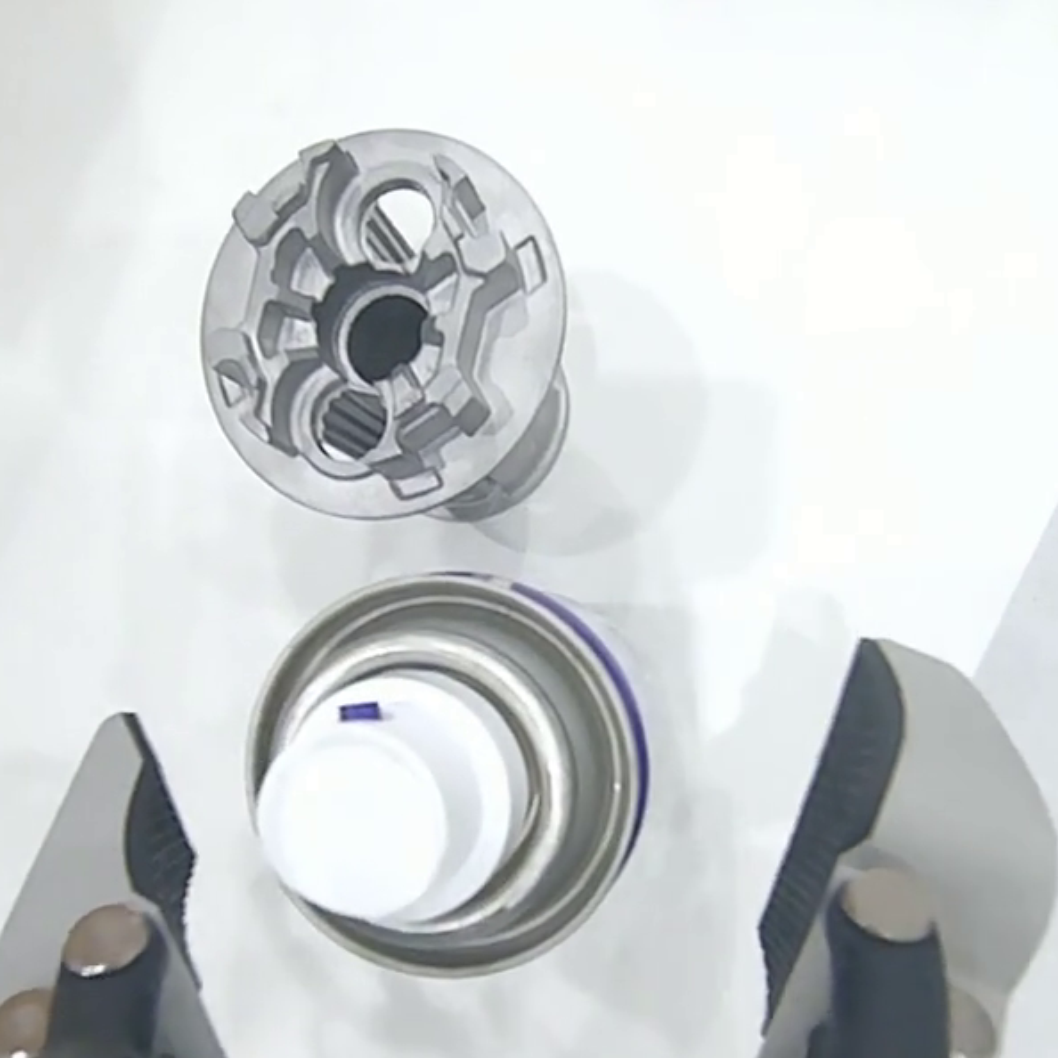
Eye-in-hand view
Width-wise, the round metal fitting at pixel [382, 298] comes in at 5.9 centimetres.
